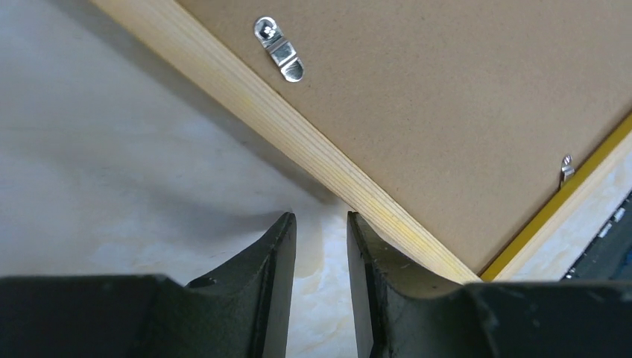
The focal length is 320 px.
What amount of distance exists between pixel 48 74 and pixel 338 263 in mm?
144

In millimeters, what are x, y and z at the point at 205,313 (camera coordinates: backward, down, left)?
(-45, 19, 16)

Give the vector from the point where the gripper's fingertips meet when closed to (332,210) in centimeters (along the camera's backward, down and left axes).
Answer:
(-1.0, -0.4, -0.5)

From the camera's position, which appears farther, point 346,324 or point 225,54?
point 346,324

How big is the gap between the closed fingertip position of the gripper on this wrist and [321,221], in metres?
0.010

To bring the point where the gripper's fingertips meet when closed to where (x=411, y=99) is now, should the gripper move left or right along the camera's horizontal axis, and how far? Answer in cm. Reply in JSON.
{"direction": "right", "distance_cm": 4.1}

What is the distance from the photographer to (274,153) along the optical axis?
0.449 ft

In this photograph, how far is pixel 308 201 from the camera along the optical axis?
0.498 ft

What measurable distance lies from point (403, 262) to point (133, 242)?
4.23 inches

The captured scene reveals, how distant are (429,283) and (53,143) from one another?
125 millimetres

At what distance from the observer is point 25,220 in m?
0.113

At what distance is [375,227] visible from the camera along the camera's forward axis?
17.0 cm

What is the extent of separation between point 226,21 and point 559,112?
0.617 feet

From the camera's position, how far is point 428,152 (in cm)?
16.4

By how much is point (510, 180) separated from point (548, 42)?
0.252 ft

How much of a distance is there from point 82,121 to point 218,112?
0.045 meters

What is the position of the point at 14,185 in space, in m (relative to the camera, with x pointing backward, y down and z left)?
(-0.108, 0.002, 0.104)

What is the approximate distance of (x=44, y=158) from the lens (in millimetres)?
108

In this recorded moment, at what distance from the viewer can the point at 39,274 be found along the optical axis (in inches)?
4.81

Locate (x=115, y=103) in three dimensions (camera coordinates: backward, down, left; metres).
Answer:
(-0.110, -0.026, 0.071)

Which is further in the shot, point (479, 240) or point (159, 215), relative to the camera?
point (479, 240)

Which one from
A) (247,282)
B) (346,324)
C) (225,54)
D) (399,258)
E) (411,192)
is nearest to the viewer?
(247,282)

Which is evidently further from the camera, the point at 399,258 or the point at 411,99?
the point at 411,99

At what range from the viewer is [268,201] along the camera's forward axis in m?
0.145

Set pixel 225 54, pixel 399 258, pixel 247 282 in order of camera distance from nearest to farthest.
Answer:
1. pixel 247 282
2. pixel 399 258
3. pixel 225 54

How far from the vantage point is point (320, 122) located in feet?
0.452

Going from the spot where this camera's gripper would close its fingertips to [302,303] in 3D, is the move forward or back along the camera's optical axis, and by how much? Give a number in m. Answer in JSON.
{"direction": "forward", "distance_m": 0.027}
